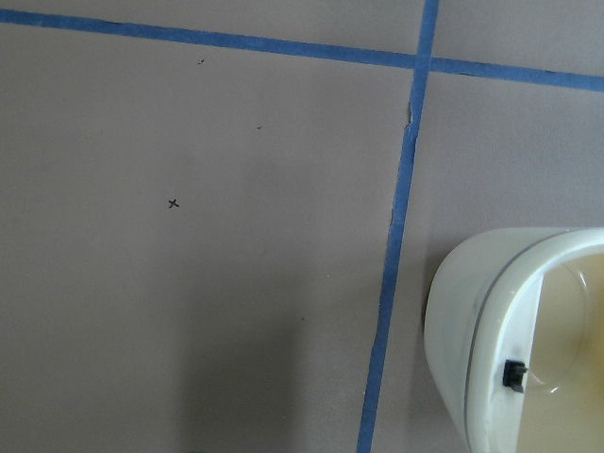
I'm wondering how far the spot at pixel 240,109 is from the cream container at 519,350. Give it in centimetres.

Roughly 23.9 centimetres in a straight line.

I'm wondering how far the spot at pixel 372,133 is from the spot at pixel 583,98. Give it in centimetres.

Roughly 15.0 centimetres in a straight line.

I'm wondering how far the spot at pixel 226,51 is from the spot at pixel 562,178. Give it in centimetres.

Roughly 26.0 centimetres in a straight line.

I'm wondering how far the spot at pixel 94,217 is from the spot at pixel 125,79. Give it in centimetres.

Roughly 10.7 centimetres in a straight line.

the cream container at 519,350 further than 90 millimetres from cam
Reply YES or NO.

YES

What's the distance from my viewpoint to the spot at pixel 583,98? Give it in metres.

Estimated at 0.307 metres.

